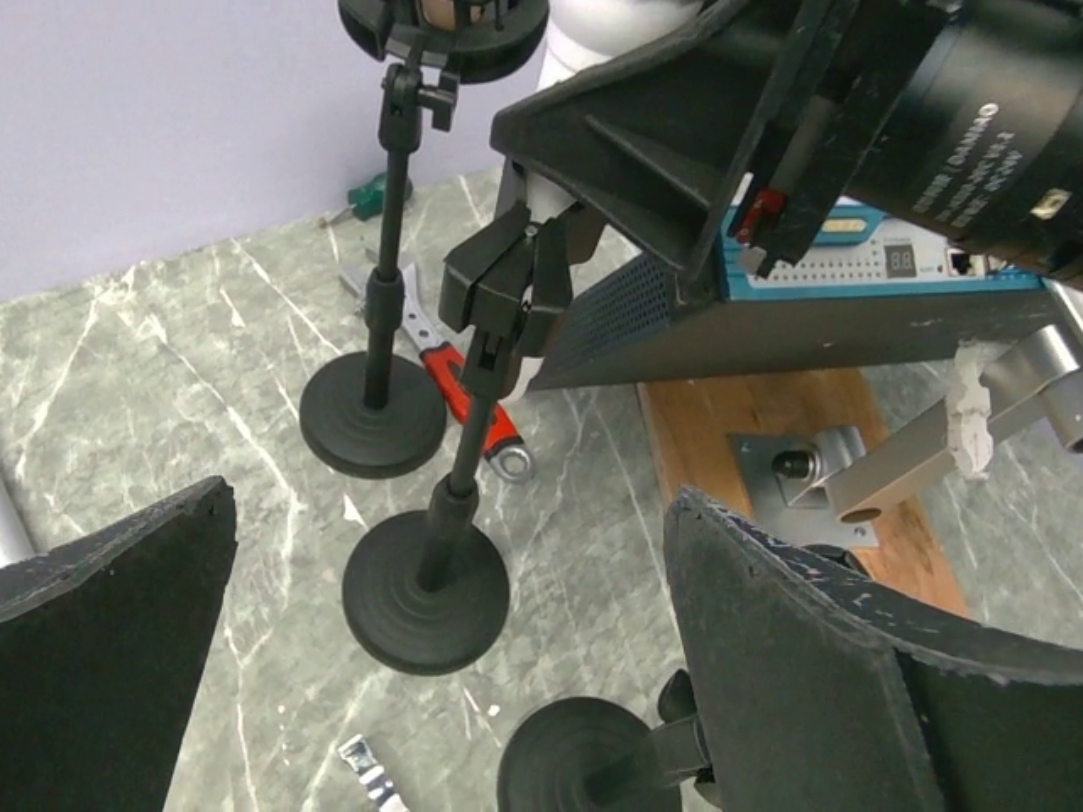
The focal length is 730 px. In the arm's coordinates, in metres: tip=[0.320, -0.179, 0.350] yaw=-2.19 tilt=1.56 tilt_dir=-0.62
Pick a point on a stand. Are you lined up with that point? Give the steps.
Stand: at (423, 584)
Where the gripper would land if lowered straight down: (362, 809)
Gap right in the image ≈ 0.024 m
Gap up in the image ≈ 0.124 m
Image right, in the arm's axes = (cos(yaw), sin(yaw)) = (cos(-2.19), sin(-2.19)) = (-0.580, -0.814)
Image up, in the arm's axes = (-sin(yaw), cos(yaw)) = (0.814, -0.580)
Move = gap right × image right + gap up × image up = 0.024 × (-0.580, -0.814) + 0.124 × (0.814, -0.580) = (0.087, -0.091) m
New position = tip + move = (0.320, -0.179) + (0.087, -0.091) = (0.407, -0.270) m
Distance to move = √(0.087² + (-0.091)²) = 0.126 m
Lined up (within 0.02 m)? 0.126 ≥ 0.02, so no
